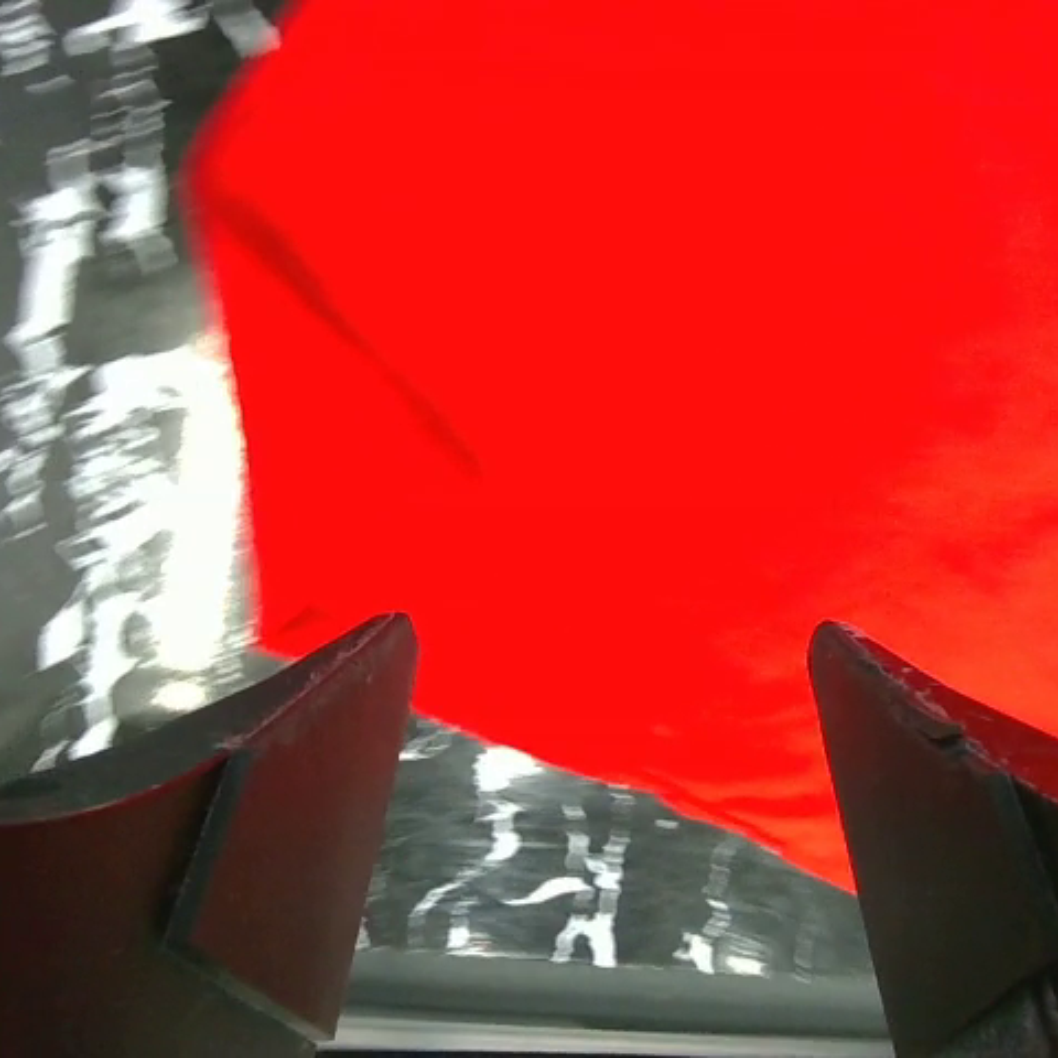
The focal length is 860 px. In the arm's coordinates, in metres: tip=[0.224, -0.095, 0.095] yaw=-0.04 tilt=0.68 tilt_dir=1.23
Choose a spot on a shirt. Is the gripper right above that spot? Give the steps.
Shirt: pixel (796, 355)
Where the gripper would land: (542, 540)
Gap right in the picture ≈ 0.069 m
Gap up in the picture ≈ 0.049 m
Picture right, in the arm's axes = (cos(yaw), sin(yaw)) = (cos(-0.04), sin(-0.04)) = (0.999, -0.040)
Picture up, in the arm's axes = (-sin(yaw), cos(yaw)) = (0.040, 0.999)
Move = gap right × picture right + gap up × picture up = 0.069 × (0.999, -0.040) + 0.049 × (0.040, 0.999) = (0.071, 0.046) m
Target = tip + move = (0.224, -0.095) + (0.071, 0.046) = (0.295, -0.049) m
Distance to move = √(0.071² + 0.046²) = 0.085 m
Lined up (within 0.02 m)? 0.085 ≥ 0.02, so no
